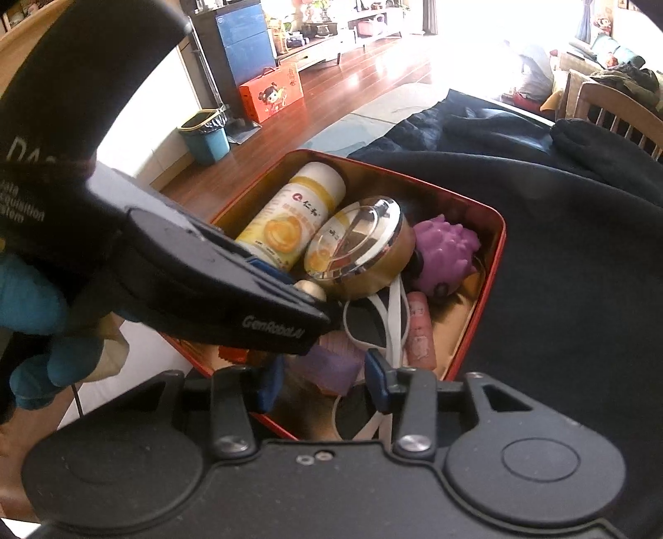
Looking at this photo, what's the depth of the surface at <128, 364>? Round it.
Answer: 22 cm.
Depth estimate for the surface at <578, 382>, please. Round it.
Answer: 16 cm.
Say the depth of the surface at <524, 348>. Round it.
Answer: 19 cm.
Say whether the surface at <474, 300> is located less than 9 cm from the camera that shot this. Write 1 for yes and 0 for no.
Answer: 0
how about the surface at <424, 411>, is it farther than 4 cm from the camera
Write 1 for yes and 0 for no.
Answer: 1
